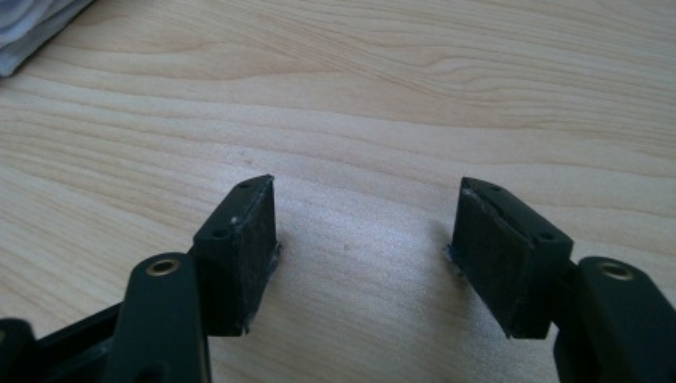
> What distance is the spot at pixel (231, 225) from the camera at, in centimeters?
Close to 6.8 cm.
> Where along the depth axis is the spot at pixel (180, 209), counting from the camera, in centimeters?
11.2 cm.
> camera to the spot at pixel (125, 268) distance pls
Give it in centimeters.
It's roughly 10.2 cm from the lens.
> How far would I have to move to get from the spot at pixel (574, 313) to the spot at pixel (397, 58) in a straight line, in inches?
4.6 in
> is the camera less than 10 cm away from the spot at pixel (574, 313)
Yes.
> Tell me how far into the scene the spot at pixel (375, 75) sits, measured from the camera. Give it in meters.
Roughly 0.141 m.
